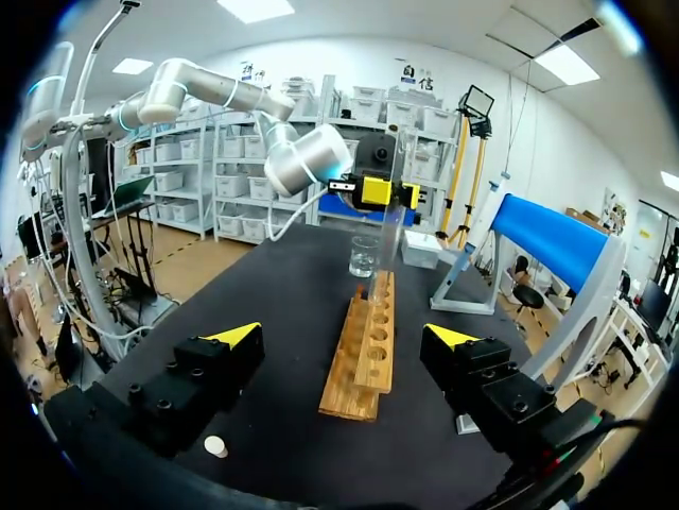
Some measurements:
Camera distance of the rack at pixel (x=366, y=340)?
around 232 millimeters
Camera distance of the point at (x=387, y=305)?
around 302 millimeters
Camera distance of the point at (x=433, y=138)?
around 1600 millimeters
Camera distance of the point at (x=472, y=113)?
around 1324 millimeters
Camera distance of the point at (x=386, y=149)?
around 287 millimeters
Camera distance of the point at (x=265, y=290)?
around 434 millimeters
